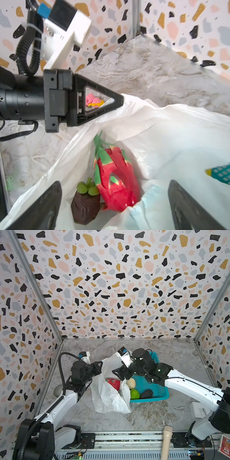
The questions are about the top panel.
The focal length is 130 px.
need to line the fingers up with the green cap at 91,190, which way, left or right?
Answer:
left
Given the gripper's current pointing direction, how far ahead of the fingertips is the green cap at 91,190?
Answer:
0.098 metres
